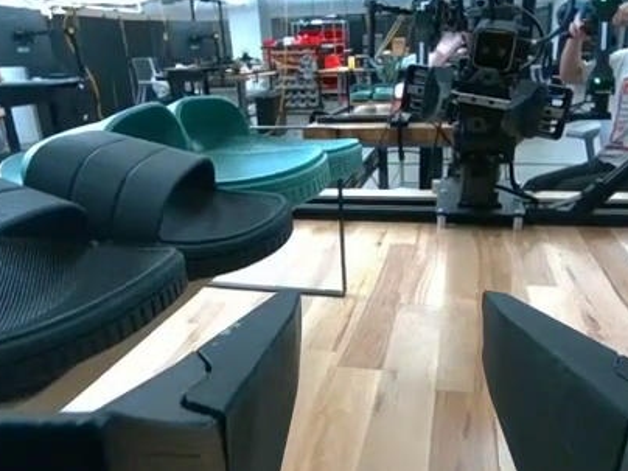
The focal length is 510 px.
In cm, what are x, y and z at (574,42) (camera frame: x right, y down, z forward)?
(30.9, -22.9, 56.8)

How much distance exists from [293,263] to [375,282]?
12.2cm

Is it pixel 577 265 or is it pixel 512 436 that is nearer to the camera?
pixel 512 436

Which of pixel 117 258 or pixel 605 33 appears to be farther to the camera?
pixel 605 33

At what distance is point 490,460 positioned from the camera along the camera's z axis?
1.053 ft

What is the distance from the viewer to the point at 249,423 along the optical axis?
7.1 cm

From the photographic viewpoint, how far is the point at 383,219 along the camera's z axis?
79.3 centimetres

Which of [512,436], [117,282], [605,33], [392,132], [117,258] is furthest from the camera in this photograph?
[392,132]

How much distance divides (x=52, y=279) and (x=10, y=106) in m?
4.44

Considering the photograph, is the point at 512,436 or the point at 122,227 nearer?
the point at 512,436

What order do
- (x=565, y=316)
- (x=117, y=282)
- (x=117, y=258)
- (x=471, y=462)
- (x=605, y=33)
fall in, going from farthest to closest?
(x=605, y=33), (x=565, y=316), (x=471, y=462), (x=117, y=258), (x=117, y=282)

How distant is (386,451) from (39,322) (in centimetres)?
24.4

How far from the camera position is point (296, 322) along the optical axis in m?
0.10

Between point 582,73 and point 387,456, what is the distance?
0.48 m

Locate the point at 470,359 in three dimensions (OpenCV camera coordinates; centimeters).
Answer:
(13.5, 10.7, 42.6)

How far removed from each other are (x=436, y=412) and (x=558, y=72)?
0.46 metres

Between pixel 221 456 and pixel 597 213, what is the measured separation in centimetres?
76.9

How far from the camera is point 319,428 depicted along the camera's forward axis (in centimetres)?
36.7

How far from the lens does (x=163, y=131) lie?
417 millimetres

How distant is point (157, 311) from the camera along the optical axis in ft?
0.65

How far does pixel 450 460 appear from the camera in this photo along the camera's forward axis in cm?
32.5

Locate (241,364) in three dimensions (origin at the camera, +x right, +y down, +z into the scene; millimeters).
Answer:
(-10, 18, 72)

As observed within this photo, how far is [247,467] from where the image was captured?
0.235 ft
